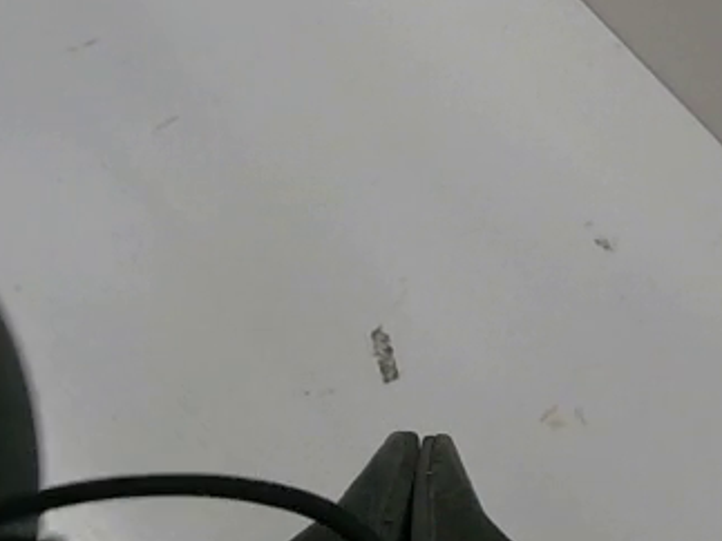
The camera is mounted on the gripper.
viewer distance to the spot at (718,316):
53.1 cm
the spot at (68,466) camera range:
39.9 cm
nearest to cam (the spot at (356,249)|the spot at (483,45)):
the spot at (356,249)
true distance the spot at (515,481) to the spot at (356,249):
15.2 cm
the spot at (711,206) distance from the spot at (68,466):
42.6 cm
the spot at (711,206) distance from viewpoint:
57.4 cm
